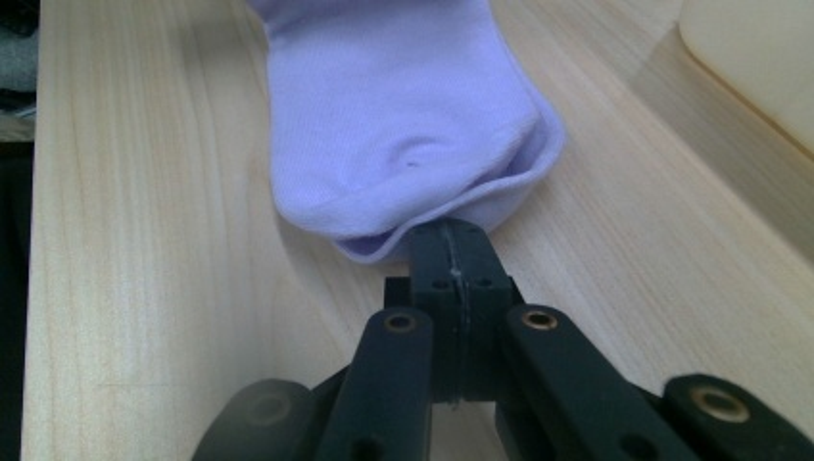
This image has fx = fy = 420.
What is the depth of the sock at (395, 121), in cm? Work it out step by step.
Physical size ≈ 8.2 cm
Edges: (272, 136), (548, 103)
Size in pixels = √((548 - 272)² + (136 - 103)²) = 278 px
Depth = focal length · physical size / size in pixels = 420 · 8.2 / 278 = 12.4 cm
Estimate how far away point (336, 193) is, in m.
0.108
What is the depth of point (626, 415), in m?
0.049
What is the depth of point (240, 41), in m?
0.167
